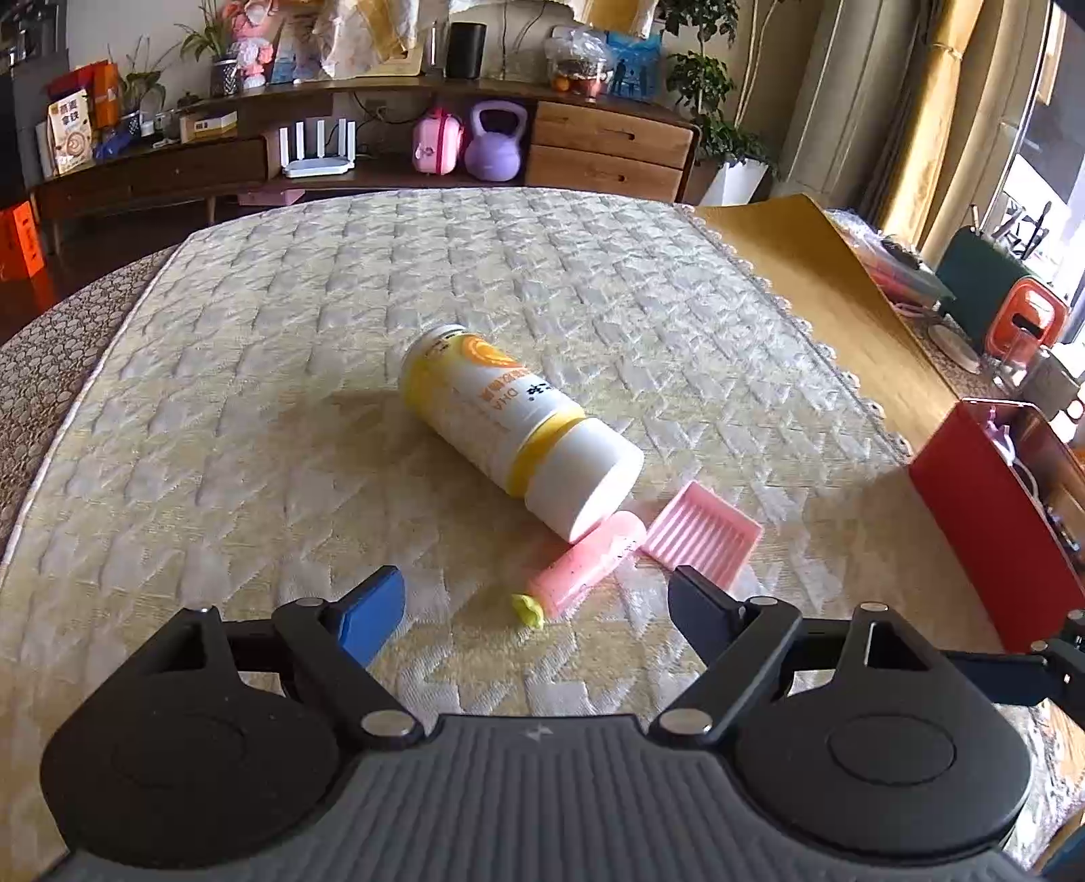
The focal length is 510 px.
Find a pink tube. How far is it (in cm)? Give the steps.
Pixel: (593, 558)
Edge pixels: (566, 552), (593, 585)
Size in pixels = √((593 - 566)² + (585 - 552)²) = 43 px
Physical size ≈ 1.6 cm
Distance = focal length × physical size / size in pixels = 510 × 1.6 / 43 = 19.0 cm
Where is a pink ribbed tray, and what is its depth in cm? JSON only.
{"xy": [698, 531], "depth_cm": 21.0}
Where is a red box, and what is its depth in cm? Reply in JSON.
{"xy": [966, 473], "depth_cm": 22.2}
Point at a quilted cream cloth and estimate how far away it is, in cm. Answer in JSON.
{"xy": [239, 457], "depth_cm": 20.4}
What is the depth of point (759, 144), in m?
1.370
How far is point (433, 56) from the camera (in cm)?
130.1
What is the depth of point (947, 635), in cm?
18.6
